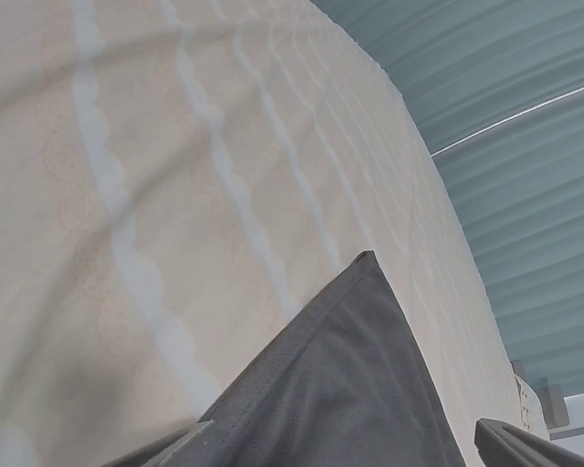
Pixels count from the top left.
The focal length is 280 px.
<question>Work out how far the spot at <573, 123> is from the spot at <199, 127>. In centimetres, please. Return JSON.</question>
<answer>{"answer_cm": 161.9}</answer>
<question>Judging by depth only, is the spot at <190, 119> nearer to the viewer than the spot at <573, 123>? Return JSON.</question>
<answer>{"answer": true}</answer>
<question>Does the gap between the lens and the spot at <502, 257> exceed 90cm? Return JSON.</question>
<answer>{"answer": true}</answer>
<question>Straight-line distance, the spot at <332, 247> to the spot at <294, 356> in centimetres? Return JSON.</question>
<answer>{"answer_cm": 10.0}</answer>
